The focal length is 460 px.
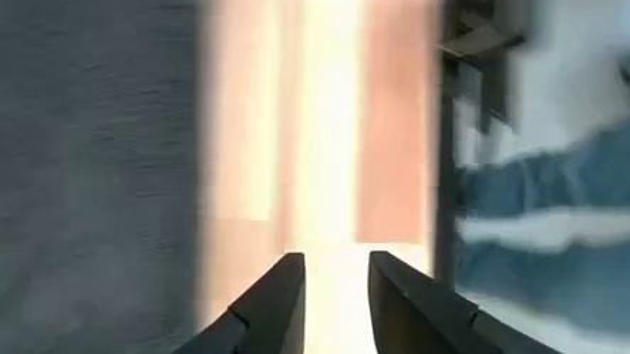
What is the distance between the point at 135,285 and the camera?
20.6 centimetres

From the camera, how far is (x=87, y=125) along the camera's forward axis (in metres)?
0.202

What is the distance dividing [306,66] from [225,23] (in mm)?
50

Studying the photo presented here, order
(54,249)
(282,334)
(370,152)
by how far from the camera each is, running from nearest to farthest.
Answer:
(282,334) < (54,249) < (370,152)

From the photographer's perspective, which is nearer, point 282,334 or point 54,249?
point 282,334

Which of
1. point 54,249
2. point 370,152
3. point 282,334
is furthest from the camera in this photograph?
point 370,152

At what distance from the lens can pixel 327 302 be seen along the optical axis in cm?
25.1

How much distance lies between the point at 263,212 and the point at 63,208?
0.095 meters

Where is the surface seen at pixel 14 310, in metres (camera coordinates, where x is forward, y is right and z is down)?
(0.185, -0.126, 0.056)

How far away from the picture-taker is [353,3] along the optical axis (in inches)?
11.07

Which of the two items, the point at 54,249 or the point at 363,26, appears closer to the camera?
the point at 54,249

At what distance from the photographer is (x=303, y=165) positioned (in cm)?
25.6

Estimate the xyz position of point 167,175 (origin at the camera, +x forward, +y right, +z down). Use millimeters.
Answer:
(216, -70, -1)

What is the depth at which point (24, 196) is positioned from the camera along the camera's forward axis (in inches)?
7.58

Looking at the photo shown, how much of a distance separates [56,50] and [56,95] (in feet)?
0.067

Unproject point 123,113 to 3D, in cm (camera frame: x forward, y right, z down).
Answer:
(20.8, -8.8, -2.9)

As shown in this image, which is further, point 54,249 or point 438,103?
point 438,103

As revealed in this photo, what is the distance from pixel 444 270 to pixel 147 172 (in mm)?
174

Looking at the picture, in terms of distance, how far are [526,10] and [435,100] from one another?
0.065 metres

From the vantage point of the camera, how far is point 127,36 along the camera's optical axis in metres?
0.211

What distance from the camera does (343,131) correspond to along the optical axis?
26.6cm

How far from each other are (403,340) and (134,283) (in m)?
0.160

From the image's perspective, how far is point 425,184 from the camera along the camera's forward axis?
0.890ft
